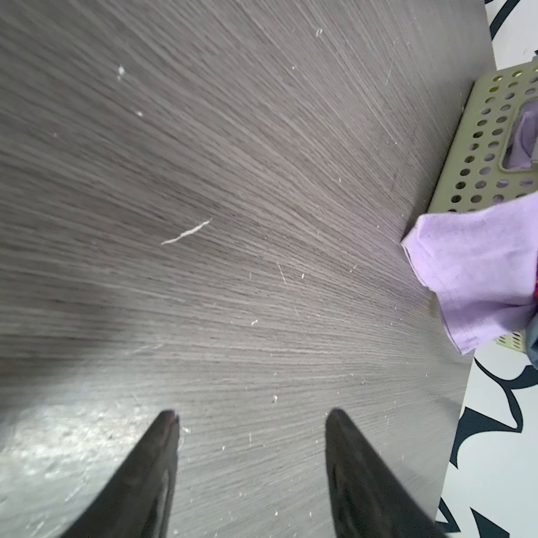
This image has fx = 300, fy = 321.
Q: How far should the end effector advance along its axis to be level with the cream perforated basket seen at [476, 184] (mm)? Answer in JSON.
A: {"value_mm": 211}
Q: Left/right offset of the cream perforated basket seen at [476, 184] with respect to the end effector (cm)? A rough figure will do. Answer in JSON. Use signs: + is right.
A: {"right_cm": 21}
